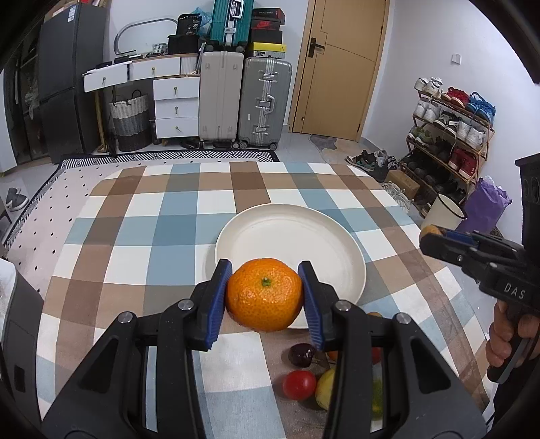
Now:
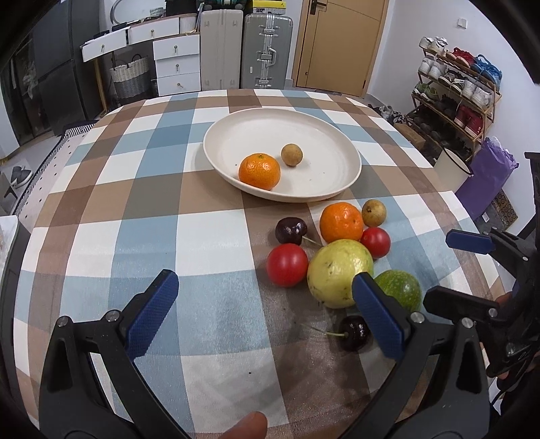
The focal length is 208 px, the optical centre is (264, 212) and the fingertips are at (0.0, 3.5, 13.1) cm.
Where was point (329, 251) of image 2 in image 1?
[334, 380]
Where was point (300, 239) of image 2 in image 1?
[309, 361]
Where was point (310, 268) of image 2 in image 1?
[318, 389]
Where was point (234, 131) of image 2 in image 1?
[243, 234]
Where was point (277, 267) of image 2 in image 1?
[292, 389]
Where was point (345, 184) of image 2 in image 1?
[351, 298]
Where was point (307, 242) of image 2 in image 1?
[316, 361]
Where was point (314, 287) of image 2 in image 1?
[320, 402]
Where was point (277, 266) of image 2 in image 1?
[291, 388]
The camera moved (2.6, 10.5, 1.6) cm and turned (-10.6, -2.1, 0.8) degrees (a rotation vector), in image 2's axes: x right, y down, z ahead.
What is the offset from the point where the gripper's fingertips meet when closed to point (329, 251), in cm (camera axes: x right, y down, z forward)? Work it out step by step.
Same point in image 1: (334, 380)
Lens distortion: too large to triangulate
Estimated depth ≈ 15.3 cm
Right of the camera ≈ 5.0 cm
Down from the camera ≈ 3.0 cm
From the fingertips = (right, down, depth) - fingertips = (5.0, 3.0, 15.3) - (0.0, 3.5, 13.1) = (5.0, -0.5, 2.2) cm
Is that point where the fingertips would close? no
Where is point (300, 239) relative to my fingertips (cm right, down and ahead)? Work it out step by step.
Same point in image 1: (309, 361)
Lens distortion: too large to triangulate
Estimated depth ≈ 19.4 cm
Right of the camera = (x - centre x) × depth / focal length = (300 - 264) × 19.4 / 208 = 3.4 cm
Down from the camera = (y - centre y) × depth / focal length = (239 - 212) × 19.4 / 208 = 2.5 cm
From the fingertips = (right, down, depth) - fingertips = (3.4, 2.5, 19.4) - (0.0, 3.5, 13.1) = (3.4, -1.0, 6.3) cm
Is that point where the fingertips would close? no
